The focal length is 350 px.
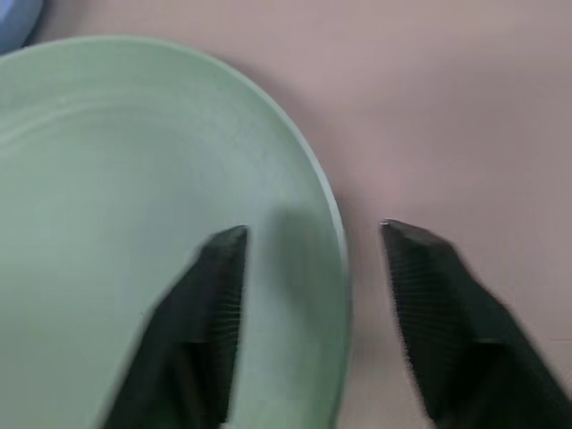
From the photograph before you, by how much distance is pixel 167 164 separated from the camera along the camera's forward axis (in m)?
0.142

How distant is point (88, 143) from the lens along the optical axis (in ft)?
0.501

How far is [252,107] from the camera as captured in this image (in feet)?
0.419

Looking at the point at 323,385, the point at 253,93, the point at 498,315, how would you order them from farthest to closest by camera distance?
the point at 253,93
the point at 323,385
the point at 498,315

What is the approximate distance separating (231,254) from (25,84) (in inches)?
5.01

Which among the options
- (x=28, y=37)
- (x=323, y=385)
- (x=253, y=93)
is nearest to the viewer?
(x=323, y=385)

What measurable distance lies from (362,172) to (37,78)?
13.6cm

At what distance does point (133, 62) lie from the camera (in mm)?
136

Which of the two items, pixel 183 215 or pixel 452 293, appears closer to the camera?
pixel 452 293

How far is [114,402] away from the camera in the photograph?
0.056m

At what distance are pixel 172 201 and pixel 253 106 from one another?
4.8cm

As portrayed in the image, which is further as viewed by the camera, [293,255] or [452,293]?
[293,255]

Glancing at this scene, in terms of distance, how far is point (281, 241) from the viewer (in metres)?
0.122

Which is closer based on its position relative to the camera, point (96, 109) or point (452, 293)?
point (452, 293)

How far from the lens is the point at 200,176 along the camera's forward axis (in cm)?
14.0

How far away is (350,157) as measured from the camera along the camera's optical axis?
0.450 feet

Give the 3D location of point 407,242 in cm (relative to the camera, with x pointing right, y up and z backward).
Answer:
(3.1, -0.8, -8.6)

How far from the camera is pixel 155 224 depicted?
5.45 inches

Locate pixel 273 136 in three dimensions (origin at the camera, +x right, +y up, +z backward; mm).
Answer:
(-2, 26, -126)

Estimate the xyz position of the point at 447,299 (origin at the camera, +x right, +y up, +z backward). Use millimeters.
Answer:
(32, -18, -68)

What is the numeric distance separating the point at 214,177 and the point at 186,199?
0.046ft

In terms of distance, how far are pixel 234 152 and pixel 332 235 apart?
51 millimetres

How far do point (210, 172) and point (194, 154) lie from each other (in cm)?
1.0
